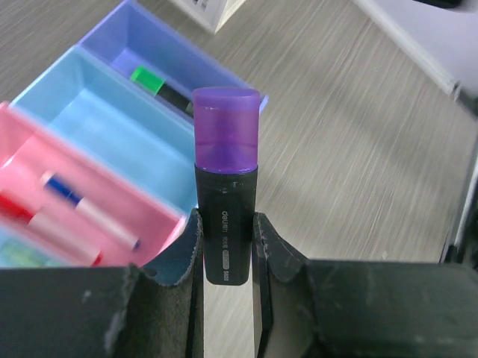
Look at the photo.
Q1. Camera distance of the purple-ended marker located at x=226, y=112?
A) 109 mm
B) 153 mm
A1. A

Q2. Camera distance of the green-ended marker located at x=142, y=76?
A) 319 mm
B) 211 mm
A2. A

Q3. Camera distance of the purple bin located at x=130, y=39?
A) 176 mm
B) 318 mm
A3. B

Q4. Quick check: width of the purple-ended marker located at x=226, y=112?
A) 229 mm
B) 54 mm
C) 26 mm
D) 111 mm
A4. C

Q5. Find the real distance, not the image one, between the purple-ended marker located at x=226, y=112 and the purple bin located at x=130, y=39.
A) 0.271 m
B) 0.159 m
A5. A

